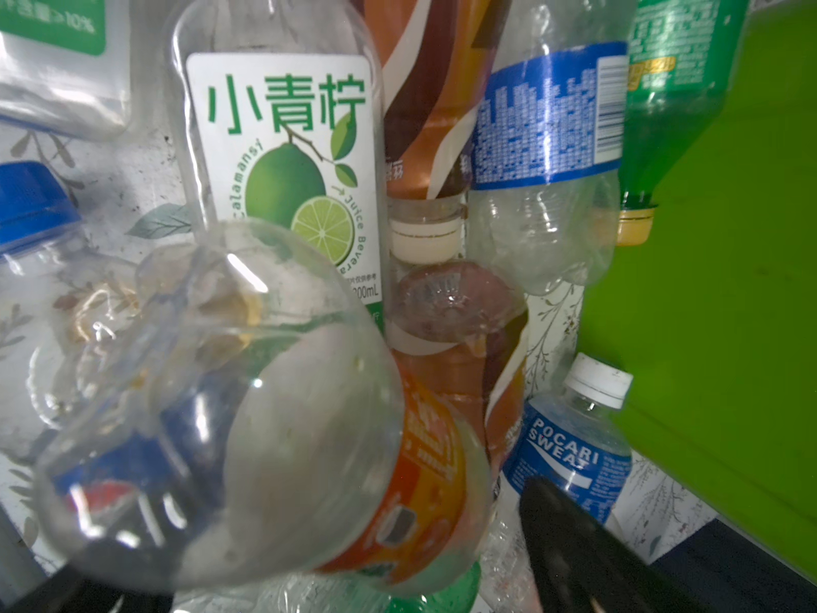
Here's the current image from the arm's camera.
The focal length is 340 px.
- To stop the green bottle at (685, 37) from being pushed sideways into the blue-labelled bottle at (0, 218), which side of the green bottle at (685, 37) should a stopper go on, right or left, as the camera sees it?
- left
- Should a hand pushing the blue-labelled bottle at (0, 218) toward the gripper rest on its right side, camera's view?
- no
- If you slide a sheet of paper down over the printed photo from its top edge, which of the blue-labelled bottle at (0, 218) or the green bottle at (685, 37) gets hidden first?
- the green bottle
